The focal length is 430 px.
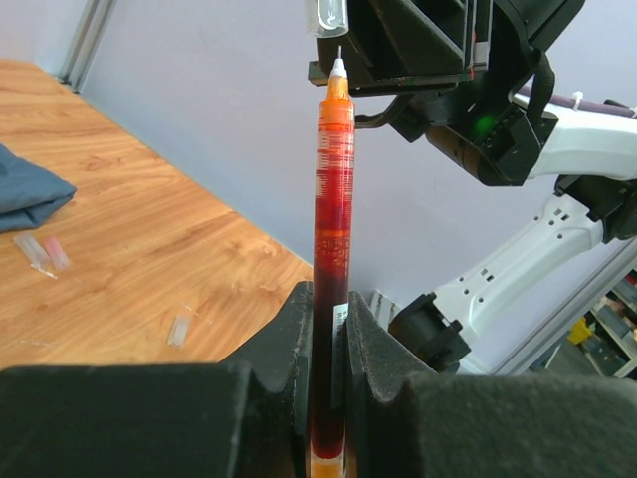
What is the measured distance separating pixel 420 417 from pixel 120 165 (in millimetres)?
716

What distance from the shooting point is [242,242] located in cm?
69.0

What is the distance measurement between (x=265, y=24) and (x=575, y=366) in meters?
4.590

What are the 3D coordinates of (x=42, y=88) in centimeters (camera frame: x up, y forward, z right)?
(25.0, 72.3, -45.7)

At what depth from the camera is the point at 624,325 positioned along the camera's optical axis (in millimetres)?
4341

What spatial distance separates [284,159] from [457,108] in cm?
56.1

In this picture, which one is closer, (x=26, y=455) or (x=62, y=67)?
(x=26, y=455)

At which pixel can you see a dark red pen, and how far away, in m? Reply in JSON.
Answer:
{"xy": [333, 249], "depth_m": 0.109}

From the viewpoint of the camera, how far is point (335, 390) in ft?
0.362

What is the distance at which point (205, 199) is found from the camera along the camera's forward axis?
73.9 cm

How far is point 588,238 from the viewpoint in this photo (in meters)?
0.452

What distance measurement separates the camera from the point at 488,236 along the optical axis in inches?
30.06

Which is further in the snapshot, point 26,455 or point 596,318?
point 596,318

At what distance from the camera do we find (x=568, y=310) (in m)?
0.745

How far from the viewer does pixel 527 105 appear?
30.0 cm

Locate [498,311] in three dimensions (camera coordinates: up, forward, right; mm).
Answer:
(-82, 477, 203)

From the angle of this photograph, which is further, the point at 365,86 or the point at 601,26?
the point at 601,26

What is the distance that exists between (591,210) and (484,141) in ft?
0.811
